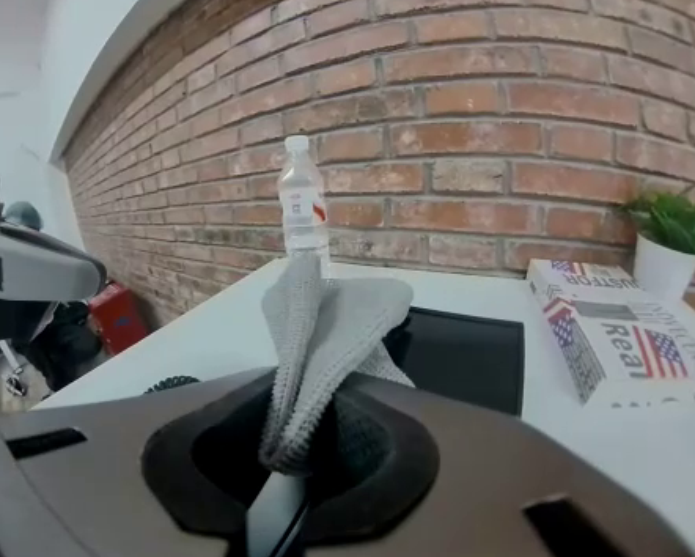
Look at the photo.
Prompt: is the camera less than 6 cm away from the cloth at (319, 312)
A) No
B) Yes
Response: A

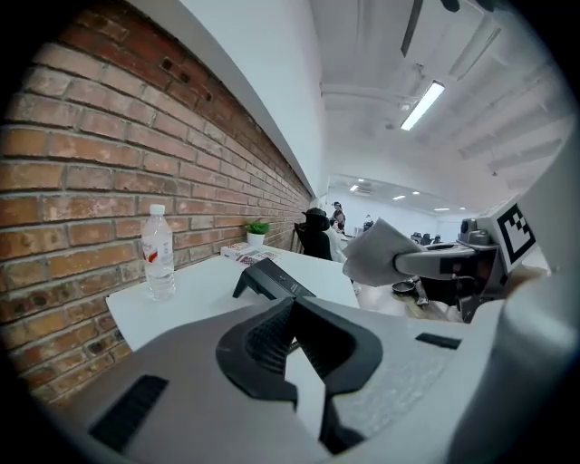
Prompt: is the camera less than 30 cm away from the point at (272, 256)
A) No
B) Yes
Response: A

